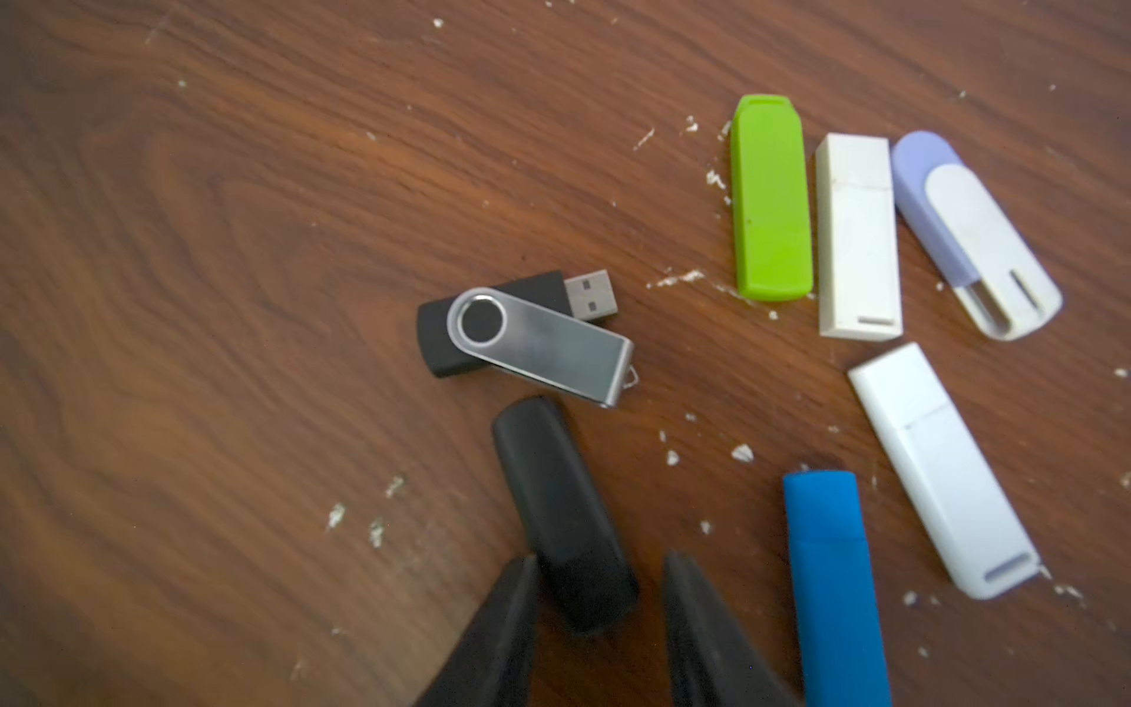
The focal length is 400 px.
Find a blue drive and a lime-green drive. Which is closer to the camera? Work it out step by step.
Blue drive: pixel (830, 561), depth ≈ 9.2 cm
Lime-green drive: pixel (767, 145), depth ≈ 11.7 cm
Comparison: 9.2 < 11.7
Answer: blue drive
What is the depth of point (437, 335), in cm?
10.3
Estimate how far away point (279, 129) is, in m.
0.13
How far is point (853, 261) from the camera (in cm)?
11.1
